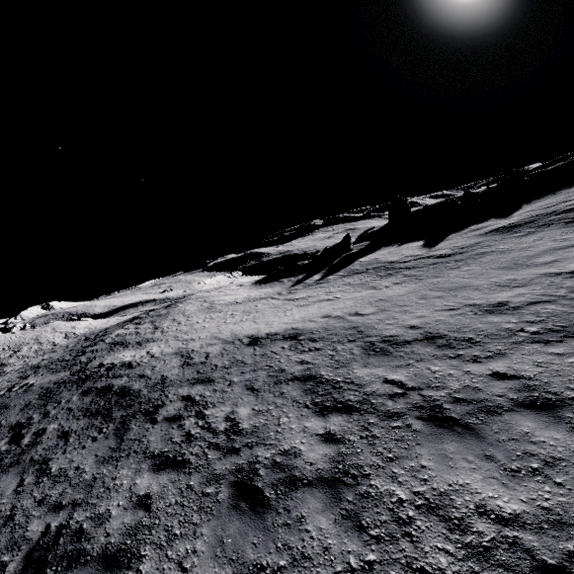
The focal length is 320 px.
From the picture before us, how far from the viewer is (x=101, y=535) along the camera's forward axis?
614 centimetres

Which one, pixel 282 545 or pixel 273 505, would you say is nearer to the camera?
pixel 282 545

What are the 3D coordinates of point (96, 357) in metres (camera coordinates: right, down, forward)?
(-11.29, 4.22, 19.08)

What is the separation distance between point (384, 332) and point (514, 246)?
41.4ft

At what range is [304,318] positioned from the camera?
53.5ft

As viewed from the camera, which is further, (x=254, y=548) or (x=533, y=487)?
(x=254, y=548)

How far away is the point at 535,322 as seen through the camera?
882cm

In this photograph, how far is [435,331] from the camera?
10.2 meters

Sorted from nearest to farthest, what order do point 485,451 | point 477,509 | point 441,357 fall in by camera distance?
point 477,509 → point 485,451 → point 441,357

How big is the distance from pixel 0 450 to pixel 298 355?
10476 mm

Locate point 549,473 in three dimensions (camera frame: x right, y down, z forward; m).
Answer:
(3.91, 2.79, 4.53)

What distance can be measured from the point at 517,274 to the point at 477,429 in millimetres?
10578

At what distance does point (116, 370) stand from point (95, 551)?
1088cm

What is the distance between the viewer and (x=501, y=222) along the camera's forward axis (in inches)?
1056

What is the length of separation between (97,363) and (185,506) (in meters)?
14.4

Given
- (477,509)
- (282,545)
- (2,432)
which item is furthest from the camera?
(2,432)

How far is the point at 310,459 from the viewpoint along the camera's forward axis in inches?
250

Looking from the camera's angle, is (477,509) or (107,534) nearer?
(477,509)

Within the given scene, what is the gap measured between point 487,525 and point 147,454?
7.58 metres

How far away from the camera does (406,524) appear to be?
455 cm

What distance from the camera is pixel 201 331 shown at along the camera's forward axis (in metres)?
19.0

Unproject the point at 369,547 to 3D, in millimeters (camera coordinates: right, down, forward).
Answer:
(1190, 3729, 4412)

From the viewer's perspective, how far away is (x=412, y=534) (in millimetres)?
4380
